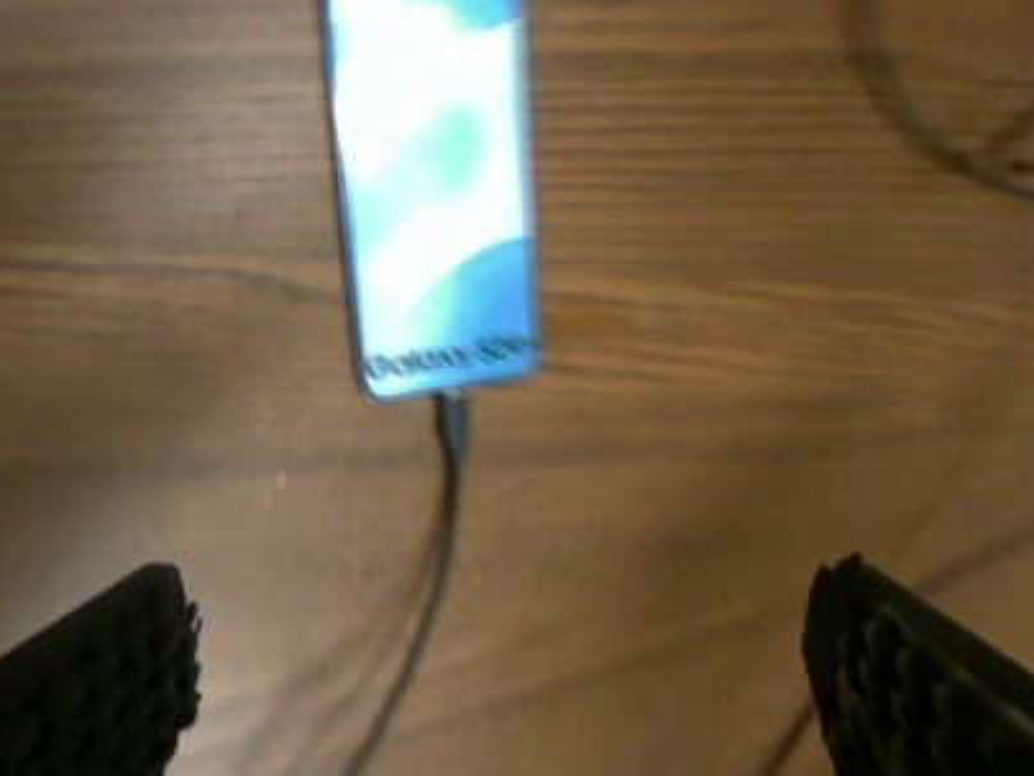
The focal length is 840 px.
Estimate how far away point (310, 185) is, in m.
0.31
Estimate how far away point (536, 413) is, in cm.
35.6
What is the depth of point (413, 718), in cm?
35.5
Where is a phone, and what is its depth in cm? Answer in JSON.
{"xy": [421, 24], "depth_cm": 30.3}
